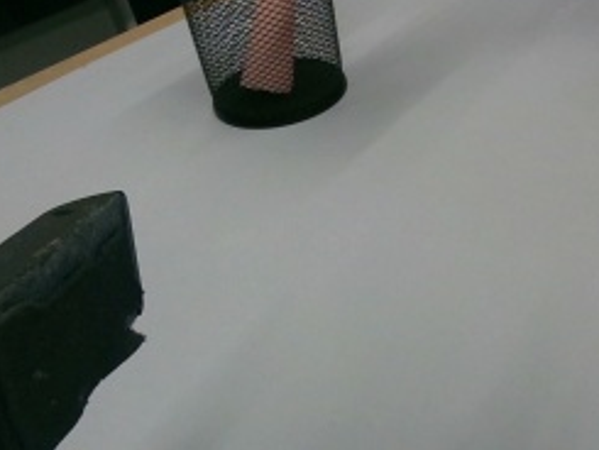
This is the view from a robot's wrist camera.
The distance between the lens and the surface at (x=94, y=223) is 8.4 centimeters.
As far as I can tell, the pink handle near (x=272, y=18) is 27.5 centimeters from the camera.
The scene depth at the surface at (x=297, y=209) is 24.2 centimeters.
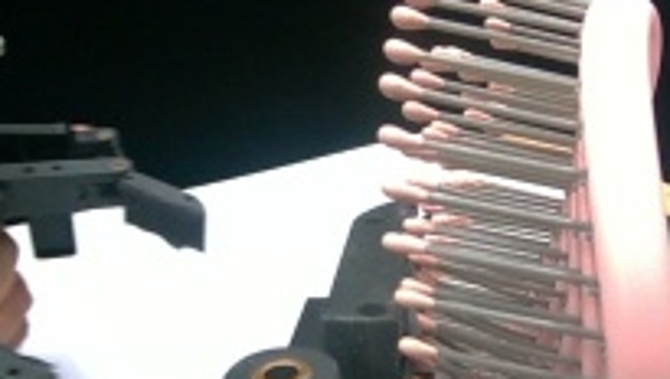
The distance between the lens and the surface at (x=106, y=243) is 50.8 centimeters.
As far as I can tell, the surface at (x=21, y=266) is 48.5 centimeters from the camera.
The scene depth at the surface at (x=266, y=230) is 51.1 centimeters.
